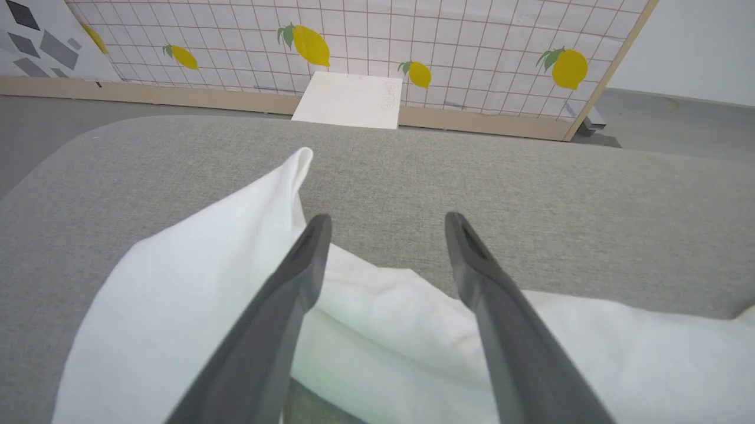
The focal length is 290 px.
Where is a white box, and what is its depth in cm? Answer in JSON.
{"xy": [348, 100], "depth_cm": 64.1}
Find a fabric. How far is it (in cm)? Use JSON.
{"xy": [176, 305], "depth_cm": 13.9}
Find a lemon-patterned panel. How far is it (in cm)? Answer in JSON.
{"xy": [413, 36], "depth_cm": 61.8}
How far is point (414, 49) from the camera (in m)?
0.639
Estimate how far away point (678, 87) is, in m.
0.812
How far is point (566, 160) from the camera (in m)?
0.230
